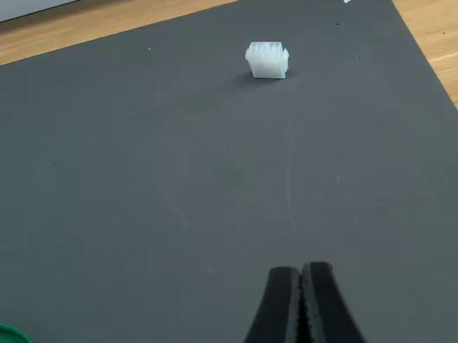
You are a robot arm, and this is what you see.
<question>Am I right that the white terminal near (x=268, y=60) is wider than 70 mm? Write 1 for yes and 0 for no.</question>
<answer>0</answer>
